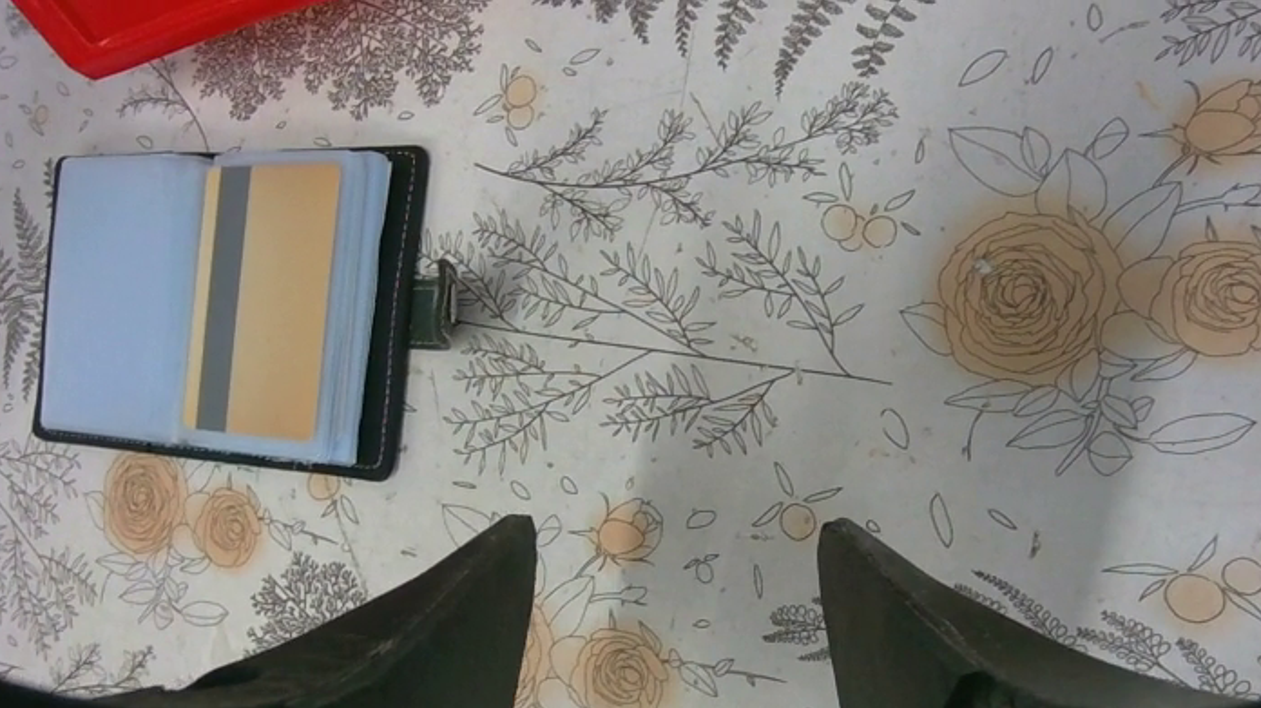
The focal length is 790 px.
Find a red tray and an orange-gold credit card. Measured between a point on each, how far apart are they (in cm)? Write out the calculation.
Red tray: pixel (115, 42), depth ~ 24.1 cm
Orange-gold credit card: pixel (269, 201), depth ~ 24.5 cm
Gap in the image plane ~ 6.7 cm
Depth gap = 24.5 - 24.1 = 0.4 cm
Total distance = sqrt(gap in the image plane**2 + depth gap**2) = sqrt(6.7**2 + 0.4**2) = 6.7 cm
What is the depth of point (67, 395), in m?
0.272
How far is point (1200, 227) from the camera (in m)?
0.175
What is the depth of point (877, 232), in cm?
19.7
